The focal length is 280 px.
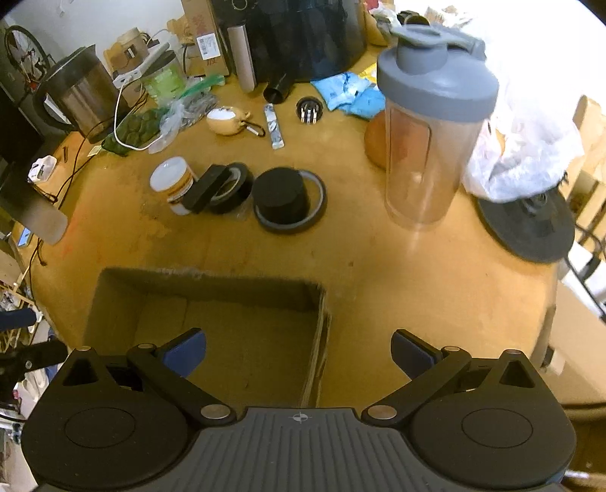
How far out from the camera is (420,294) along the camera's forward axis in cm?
25.5

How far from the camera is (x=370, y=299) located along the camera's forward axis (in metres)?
0.263

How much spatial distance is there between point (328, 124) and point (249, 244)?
219 millimetres

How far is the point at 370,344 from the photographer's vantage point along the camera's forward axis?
24.5 cm

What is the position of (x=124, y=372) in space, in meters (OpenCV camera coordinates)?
(-0.056, 0.035, 0.073)

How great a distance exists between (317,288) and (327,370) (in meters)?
0.091

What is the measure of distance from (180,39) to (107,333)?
856mm

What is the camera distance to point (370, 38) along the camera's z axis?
1.577 feet

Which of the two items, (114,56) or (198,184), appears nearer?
(198,184)

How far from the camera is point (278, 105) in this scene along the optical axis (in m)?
0.430

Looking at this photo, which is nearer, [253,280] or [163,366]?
[163,366]

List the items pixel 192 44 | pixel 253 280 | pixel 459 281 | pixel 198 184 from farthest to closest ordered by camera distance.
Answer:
pixel 192 44 > pixel 198 184 > pixel 459 281 > pixel 253 280

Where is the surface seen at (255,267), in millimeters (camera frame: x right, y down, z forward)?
(-47, 4, 302)

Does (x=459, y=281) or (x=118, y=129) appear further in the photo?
(x=118, y=129)

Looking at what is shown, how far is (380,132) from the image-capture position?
285 mm

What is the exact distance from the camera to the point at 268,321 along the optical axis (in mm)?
267

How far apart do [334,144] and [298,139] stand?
5.5 centimetres

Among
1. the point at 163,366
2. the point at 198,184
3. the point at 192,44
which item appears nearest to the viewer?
the point at 163,366

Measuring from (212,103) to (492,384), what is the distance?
0.585 meters

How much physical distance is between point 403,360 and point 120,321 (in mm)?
291

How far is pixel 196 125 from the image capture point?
1.499ft

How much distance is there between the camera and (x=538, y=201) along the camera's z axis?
22.8 cm

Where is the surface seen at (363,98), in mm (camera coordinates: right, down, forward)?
(91, -236, 350)
